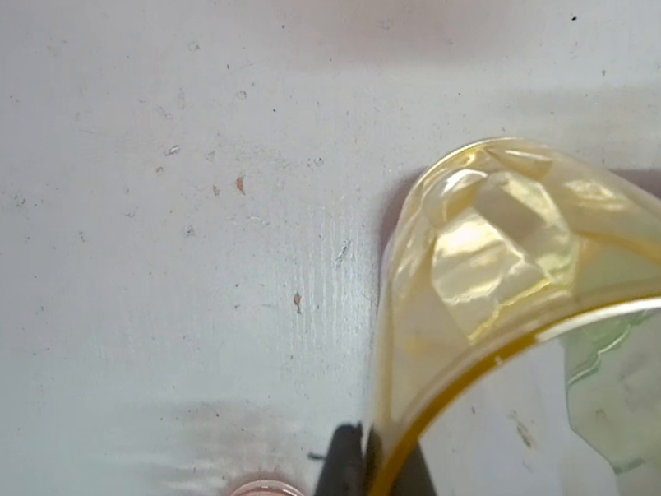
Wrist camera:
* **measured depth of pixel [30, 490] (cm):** 34.8
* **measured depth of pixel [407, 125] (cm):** 24.5
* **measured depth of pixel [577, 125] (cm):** 23.8
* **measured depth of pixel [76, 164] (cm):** 26.7
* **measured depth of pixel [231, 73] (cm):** 24.3
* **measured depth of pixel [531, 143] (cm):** 24.0
